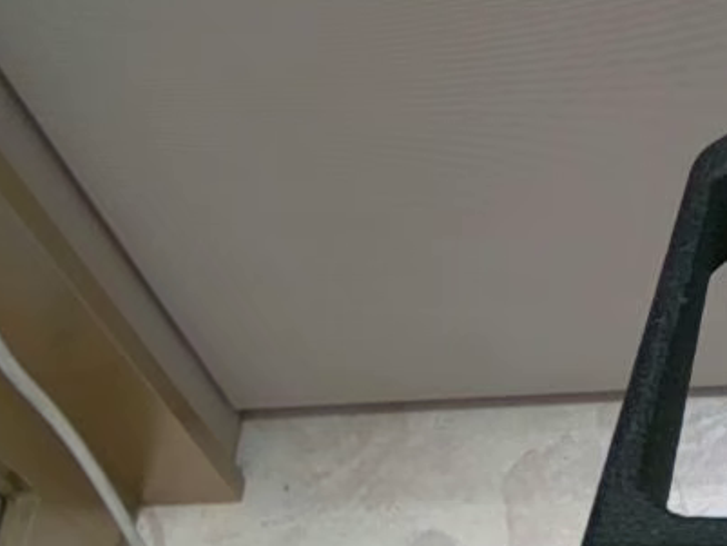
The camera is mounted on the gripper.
**Question:** Can you tell if the spot at (660, 13) is closer to the camera than the spot at (242, 483)?
**Answer:** Yes.

**Question:** Report the depth value at the spot at (600, 13). I need it in cm.
**Answer:** The camera is separated from the spot at (600, 13) by 51.9 cm.

**Question:** Verify: the spot at (399, 543) has smaller depth from the camera than the spot at (539, 68).
**Answer:** No.

**Question:** Check if the spot at (548, 539) is closer to camera than the spot at (564, 102).
**Answer:** No.

**Question:** Now find how far the spot at (242, 483) is from the spot at (548, 539). I need it in cm.
**Answer:** Taking depth into account, the spot at (548, 539) and the spot at (242, 483) are 21.7 cm apart.

**Question:** Measure the spot at (539, 68) to the spot at (564, 102), straight line. I need it in cm.
**Answer:** Measured in 3D, the distance from the spot at (539, 68) to the spot at (564, 102) is 2.8 cm.

